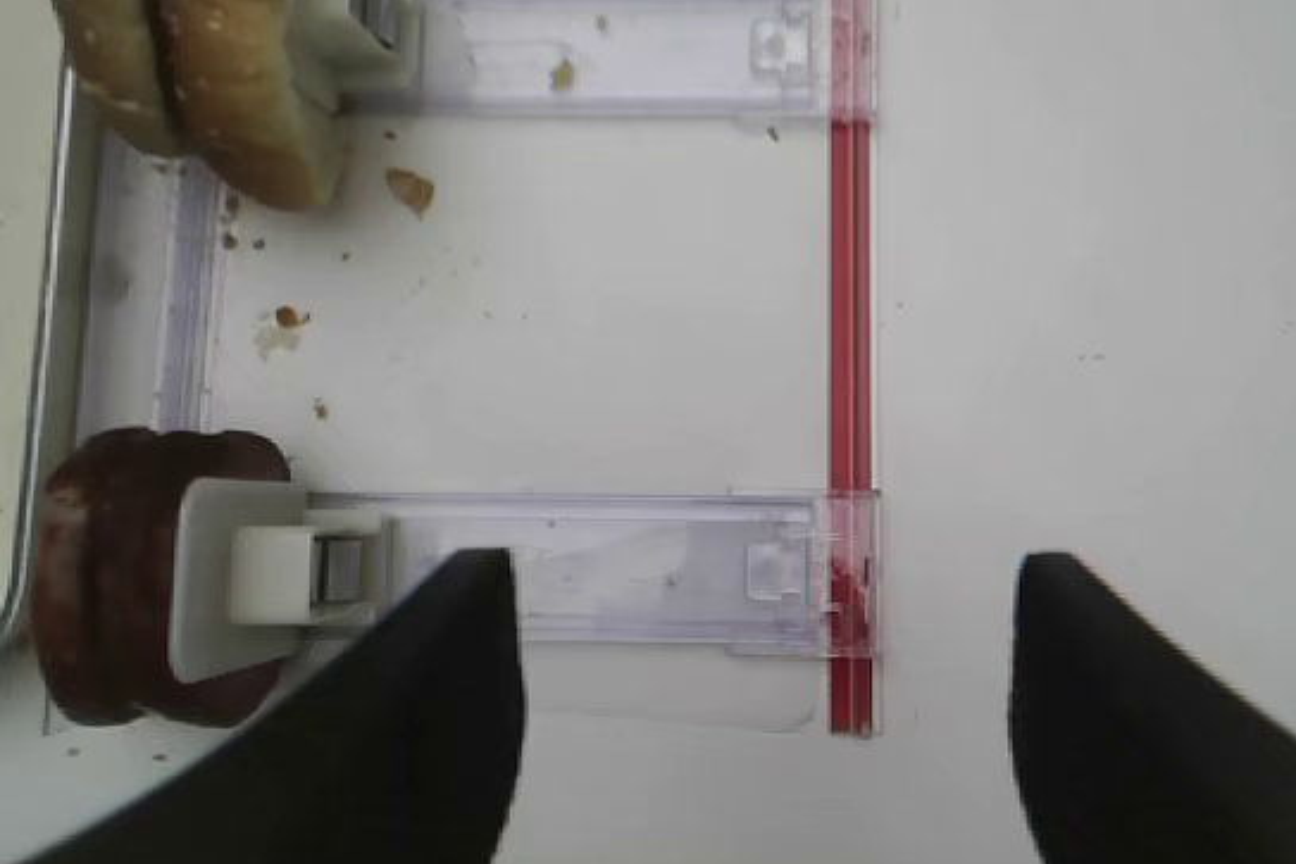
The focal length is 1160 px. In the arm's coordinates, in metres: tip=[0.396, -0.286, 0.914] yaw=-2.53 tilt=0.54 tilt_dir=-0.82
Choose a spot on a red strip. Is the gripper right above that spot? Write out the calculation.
Red strip: at (849, 322)
Going straight down, the gripper lands at: (815, 564)
Offset right in the picture ≈ 0.008 m
Offset up in the picture ≈ 0.059 m
Picture right, in the arm's axes = (cos(yaw), sin(yaw)) = (cos(-2.53), sin(-2.53)) = (-0.819, -0.574)
Picture up, in the arm's axes = (-sin(yaw), cos(yaw)) = (0.574, -0.819)
Move = offset right * picture right + offset up * picture up = 0.008 * (-0.819, -0.574) + 0.059 * (0.574, -0.819) = (0.027, -0.053) m
Goal = tip + move = (0.396, -0.286) + (0.027, -0.053) = (0.423, -0.339) m
Distance to move = sqrt(0.027^2 + (-0.053)^2) = 0.059 m
Lined up (within 0.02 m)? 0.059 >= 0.02, so no
